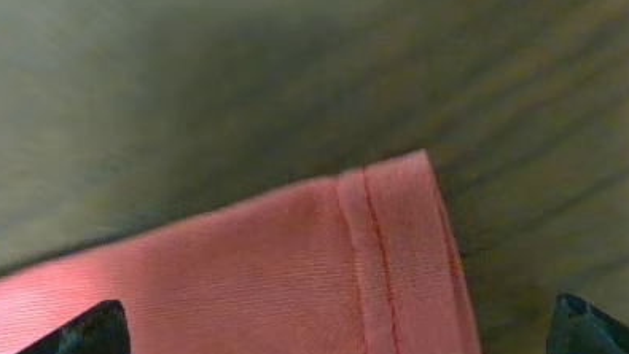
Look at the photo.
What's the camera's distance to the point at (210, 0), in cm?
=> Looks like 11.2cm.
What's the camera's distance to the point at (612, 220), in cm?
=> Looks like 10.1cm.
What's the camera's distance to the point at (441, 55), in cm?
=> Looks like 10.6cm.
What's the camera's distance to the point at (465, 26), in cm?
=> Looks like 10.5cm.
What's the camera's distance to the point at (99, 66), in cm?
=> Looks like 11.4cm.
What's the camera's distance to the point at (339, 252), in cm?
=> Looks like 10.7cm.
